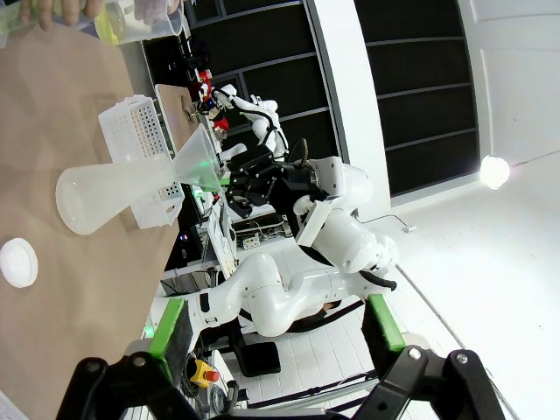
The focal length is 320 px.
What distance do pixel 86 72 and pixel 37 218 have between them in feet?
1.233

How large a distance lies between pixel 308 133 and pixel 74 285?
4248mm

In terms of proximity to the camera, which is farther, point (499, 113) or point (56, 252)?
point (499, 113)

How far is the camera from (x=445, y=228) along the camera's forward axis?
3942 millimetres

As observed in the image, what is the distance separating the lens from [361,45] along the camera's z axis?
147.01 inches

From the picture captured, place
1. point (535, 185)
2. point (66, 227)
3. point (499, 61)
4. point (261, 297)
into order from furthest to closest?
point (535, 185) > point (499, 61) > point (261, 297) > point (66, 227)

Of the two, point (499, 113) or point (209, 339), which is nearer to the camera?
point (209, 339)

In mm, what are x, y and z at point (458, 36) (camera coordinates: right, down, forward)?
(2845, -2843, 3869)

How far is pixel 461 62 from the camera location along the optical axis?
4.056 m

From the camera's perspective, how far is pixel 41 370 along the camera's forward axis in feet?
0.795

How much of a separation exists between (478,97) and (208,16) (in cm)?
433.6

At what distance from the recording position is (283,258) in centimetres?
449.2

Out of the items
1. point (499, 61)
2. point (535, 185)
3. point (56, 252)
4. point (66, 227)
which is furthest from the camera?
point (535, 185)

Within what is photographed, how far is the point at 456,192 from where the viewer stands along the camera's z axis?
469.2cm

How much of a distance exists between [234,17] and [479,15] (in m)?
3.677

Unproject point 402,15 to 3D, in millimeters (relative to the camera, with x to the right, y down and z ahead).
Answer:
(1792, -2882, 3666)

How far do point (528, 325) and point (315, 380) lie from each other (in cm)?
210.1

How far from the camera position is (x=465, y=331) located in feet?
8.109

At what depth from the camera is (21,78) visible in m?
0.306

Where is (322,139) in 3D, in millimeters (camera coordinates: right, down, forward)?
(634, -1094, 4420)

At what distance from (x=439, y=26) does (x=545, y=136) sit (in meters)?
2.269

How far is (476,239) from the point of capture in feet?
11.674

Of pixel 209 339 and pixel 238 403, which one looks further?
pixel 209 339
